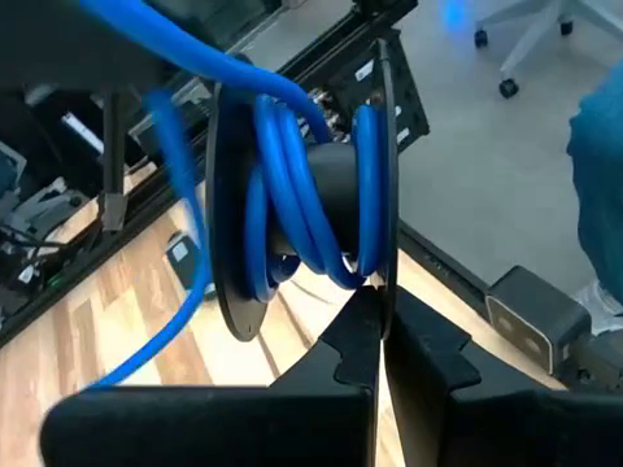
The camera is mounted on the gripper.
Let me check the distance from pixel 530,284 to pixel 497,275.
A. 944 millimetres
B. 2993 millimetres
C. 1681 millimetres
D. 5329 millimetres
A
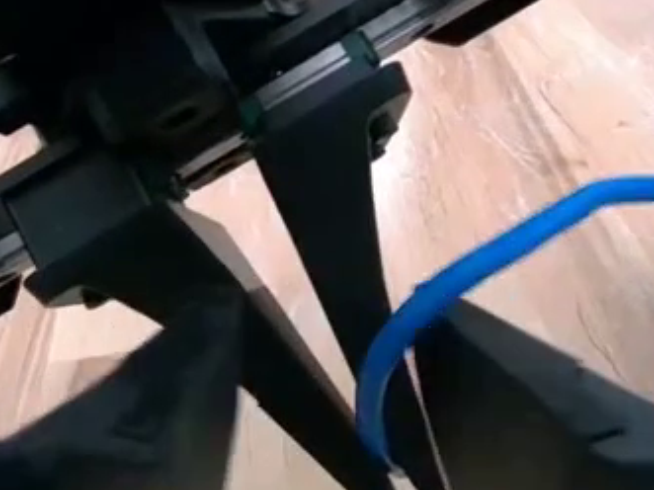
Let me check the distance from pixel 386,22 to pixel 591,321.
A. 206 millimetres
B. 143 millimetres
B
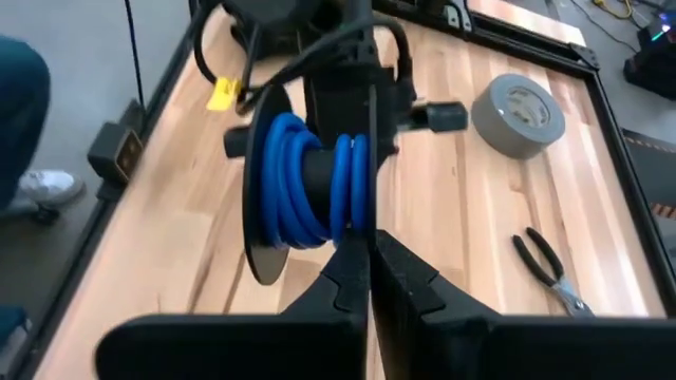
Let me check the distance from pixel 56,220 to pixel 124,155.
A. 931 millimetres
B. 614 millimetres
A
